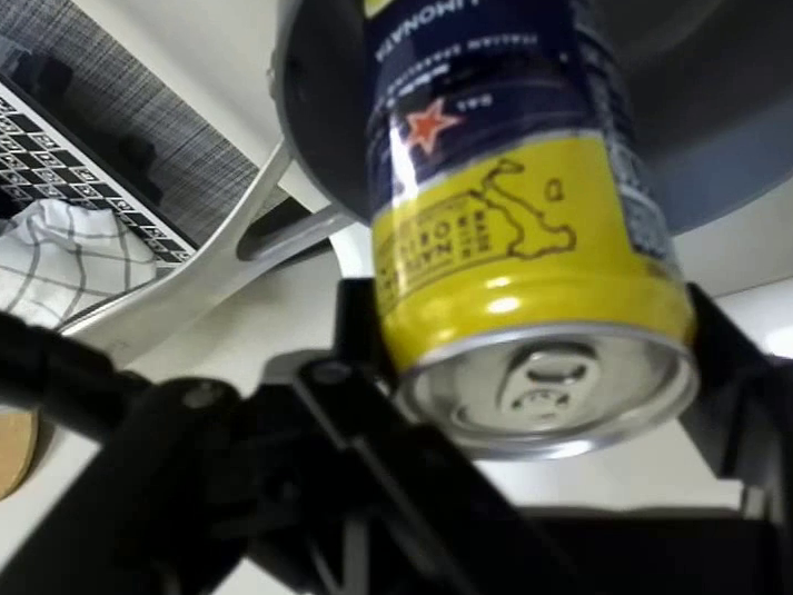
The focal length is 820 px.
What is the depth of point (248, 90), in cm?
36.7
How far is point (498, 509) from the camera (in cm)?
8.7
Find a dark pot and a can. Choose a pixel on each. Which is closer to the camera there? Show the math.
Dark pot: pixel (753, 68), depth ≈ 26.4 cm
Can: pixel (486, 99), depth ≈ 15.2 cm
Depths: 15.2 < 26.4
Closer: can
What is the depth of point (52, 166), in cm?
62.1
